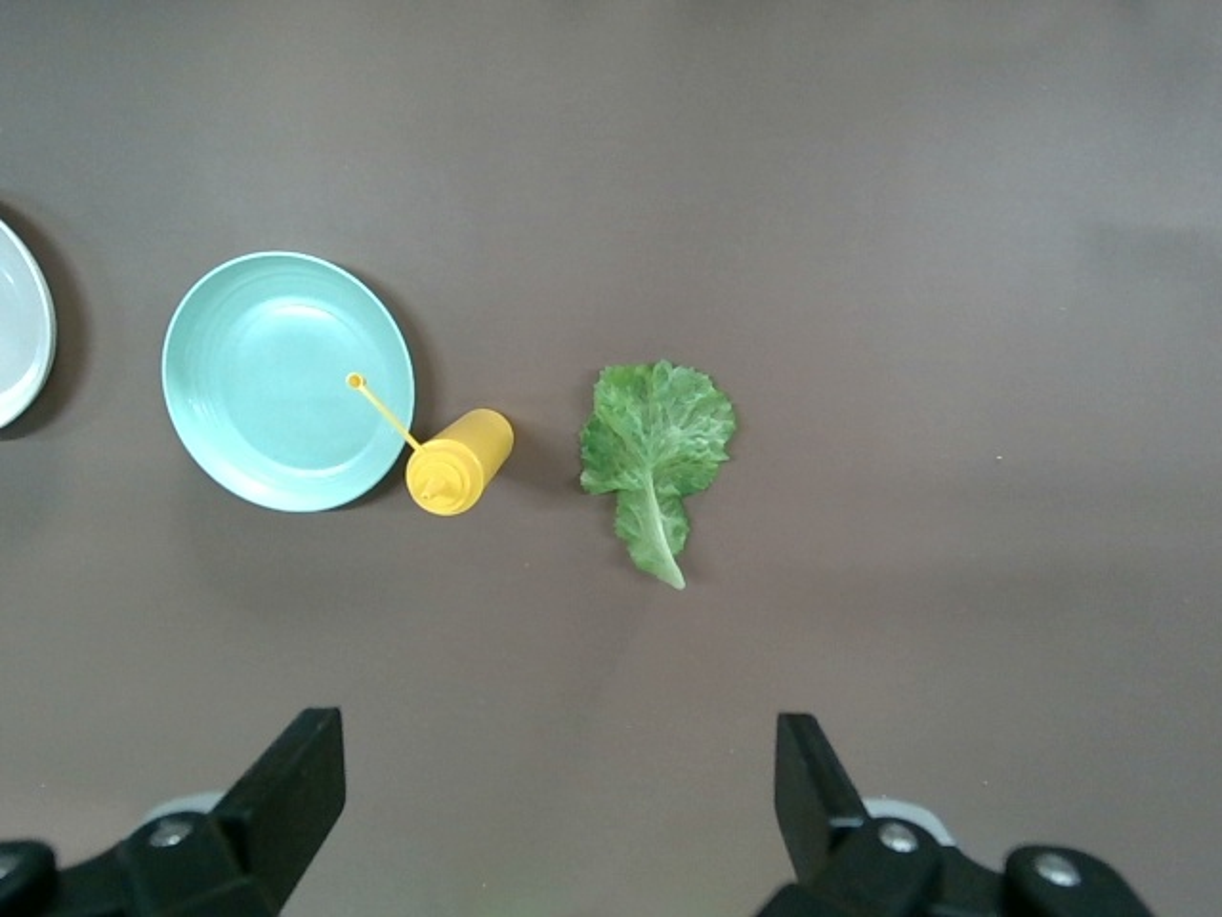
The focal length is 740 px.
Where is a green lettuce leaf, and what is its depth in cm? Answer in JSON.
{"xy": [659, 428], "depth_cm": 55.9}
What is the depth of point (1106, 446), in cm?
55.9
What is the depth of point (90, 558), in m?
0.63
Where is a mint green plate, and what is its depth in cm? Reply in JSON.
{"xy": [270, 335], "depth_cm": 57.1}
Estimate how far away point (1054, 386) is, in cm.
55.3
